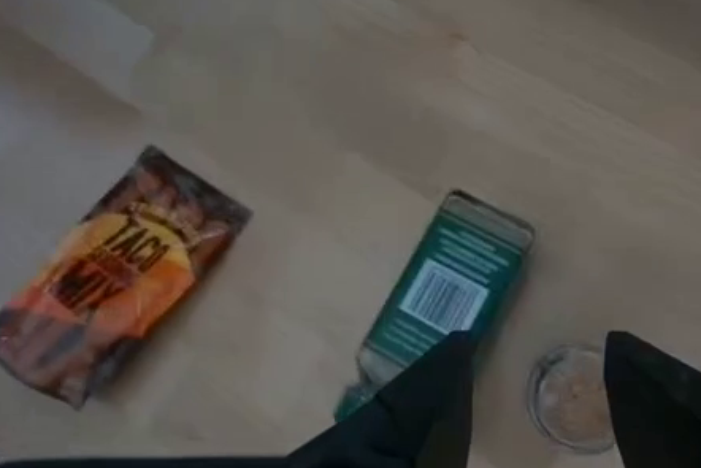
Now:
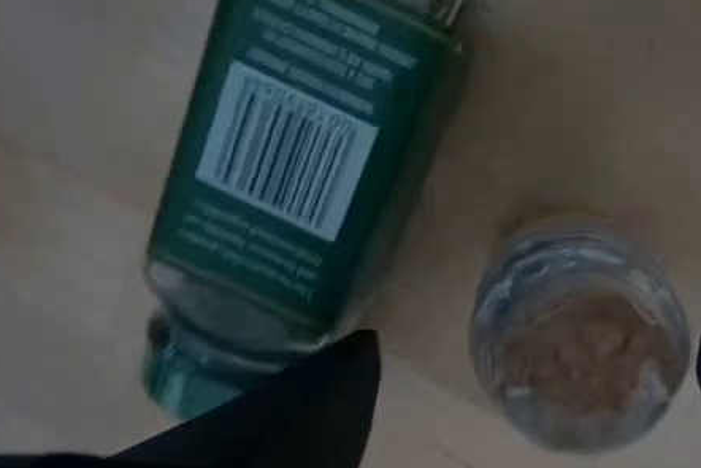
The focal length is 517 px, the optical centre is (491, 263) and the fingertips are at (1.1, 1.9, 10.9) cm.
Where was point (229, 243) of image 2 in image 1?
[408, 341]
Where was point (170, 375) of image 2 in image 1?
[355, 403]
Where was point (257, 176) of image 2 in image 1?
[429, 309]
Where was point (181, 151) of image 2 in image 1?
[393, 296]
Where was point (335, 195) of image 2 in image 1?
[466, 319]
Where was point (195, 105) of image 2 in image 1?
[405, 276]
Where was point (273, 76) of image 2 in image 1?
[444, 266]
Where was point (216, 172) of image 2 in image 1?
[409, 306]
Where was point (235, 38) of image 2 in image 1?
[429, 249]
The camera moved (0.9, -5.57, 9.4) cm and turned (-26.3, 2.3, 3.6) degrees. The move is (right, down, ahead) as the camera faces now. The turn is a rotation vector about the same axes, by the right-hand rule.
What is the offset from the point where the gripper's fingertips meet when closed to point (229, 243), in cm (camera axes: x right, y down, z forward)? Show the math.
Match in image 1: (408, 341)
Lens distortion: small
With the camera's turn undone = (408, 341) rotated by (26.3, -2.3, -3.6) degrees = (380, 104)
Disparity in x = 380 - 229 = 151 px
Pixels from centre = 380 - 491 = -111 px
Depth = (focal length * move right - pixels from centre * move ahead) / disparity = (517 * 0.9 - (-111) * 9.4) / 151 = (465.3 - (-1043.4)) / 151 = 1508.7 / 151 = 10.0 cm
Right of the camera = (x - centre x) * depth / focal length = (229 - 491) * 10.0 / 517 = -5.1 cm
Down from the camera = (y - centre y) * depth / focal length = (243 - 263) * 10.0 / 517 = -0.4 cm
From the fingertips = (right, down, depth) - fingertips = (-5.1, -0.4, 10.0) - (1.1, 1.9, 10.9) = (-6.2, -2.3, -0.9) cm
Between the fingers? no
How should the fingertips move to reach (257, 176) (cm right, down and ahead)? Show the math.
Match in image 1: (429, 309)
Lens distortion: small
With the camera's turn undone = (429, 309) rotated by (26.3, -2.3, -3.6) degrees = (398, 67)
Disparity in x = 398 - 257 = 141 px
Pixels from centre = 398 - 491 = -93 px
Depth = (focal length * move right - pixels from centre * move ahead) / disparity = (517 * 0.9 - (-93) * 9.4) / 141 = (465.3 - (-874.2)) / 141 = 1339.5 / 141 = 9.5 cm
Right of the camera = (x - centre x) * depth / focal length = (257 - 491) * 9.5 / 517 = -4.3 cm
Down from the camera = (y - centre y) * depth / focal length = (176 - 263) * 9.5 / 517 = -1.6 cm
From the fingertips = (right, down, depth) - fingertips = (-4.3, -1.6, 9.5) - (1.1, 1.9, 10.9) = (-5.4, -3.5, -1.4) cm
Between the fingers? no
